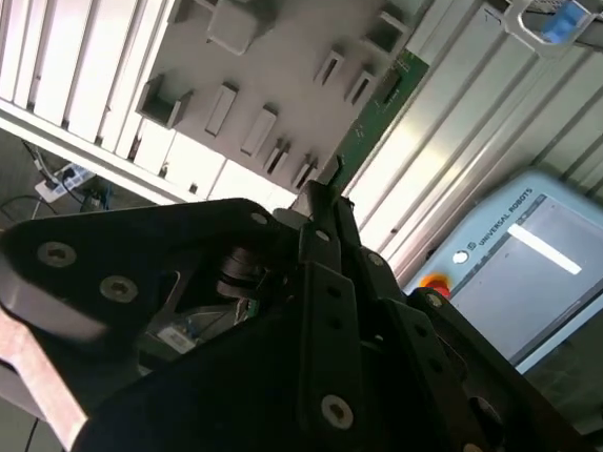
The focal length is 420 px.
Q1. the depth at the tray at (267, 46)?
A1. Looking through the camera, the tray at (267, 46) is about 16.1 in away.

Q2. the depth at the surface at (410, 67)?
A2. Looking through the camera, the surface at (410, 67) is about 6.5 in away.

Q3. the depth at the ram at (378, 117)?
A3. Looking through the camera, the ram at (378, 117) is about 6.7 in away.

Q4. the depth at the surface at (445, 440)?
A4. Looking through the camera, the surface at (445, 440) is about 2.7 in away.

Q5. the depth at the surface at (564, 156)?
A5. Looking through the camera, the surface at (564, 156) is about 17.9 in away.

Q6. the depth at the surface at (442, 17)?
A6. Looking through the camera, the surface at (442, 17) is about 15.5 in away.

